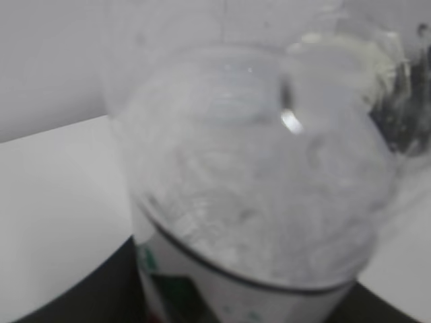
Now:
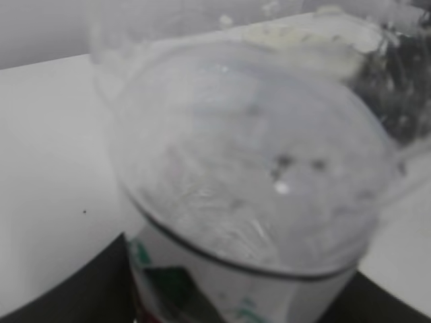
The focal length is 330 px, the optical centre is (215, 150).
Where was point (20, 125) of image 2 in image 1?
[86, 182]
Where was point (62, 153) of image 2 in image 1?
[123, 207]
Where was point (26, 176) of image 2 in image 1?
[95, 231]
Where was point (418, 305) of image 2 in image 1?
out of view
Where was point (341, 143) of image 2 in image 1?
[378, 193]
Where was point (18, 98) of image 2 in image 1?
[82, 155]
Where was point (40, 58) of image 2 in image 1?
[96, 114]
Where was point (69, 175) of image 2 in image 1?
[131, 230]
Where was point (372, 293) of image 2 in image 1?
on the gripper
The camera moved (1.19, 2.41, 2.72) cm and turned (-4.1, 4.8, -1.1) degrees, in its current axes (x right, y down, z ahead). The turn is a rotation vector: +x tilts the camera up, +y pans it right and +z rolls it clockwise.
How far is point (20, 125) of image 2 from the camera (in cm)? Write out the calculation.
In image 1: (86, 182)
Lens distortion: small
Corrected for the turn = (86, 182) rotated by (4.1, -4.8, 1.1) degrees = (53, 156)
Disparity in x = 53 - 20 = 33 px
Pixels from centre = 53 - 215 = -162 px
Depth = (focal length × move right - pixels from centre × move ahead) / disparity = (330 × 1.19 - (-162) × 2.72) / 33 = (392.7 - (-440.64)) / 33 = 833.34 / 33 = 25.3 cm
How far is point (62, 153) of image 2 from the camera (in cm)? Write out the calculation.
In image 1: (123, 207)
Lens distortion: small
Corrected for the turn = (123, 207) rotated by (4.1, -4.8, 1.1) degrees = (93, 182)
Disparity in x = 93 - 62 = 31 px
Pixels from centre = 93 - 215 = -122 px
Depth = (focal length × move right - pixels from centre × move ahead) / disparity = (330 × 1.19 - (-122) × 2.72) / 31 = (392.7 - (-331.84)) / 31 = 724.54 / 31 = 23.4 cm
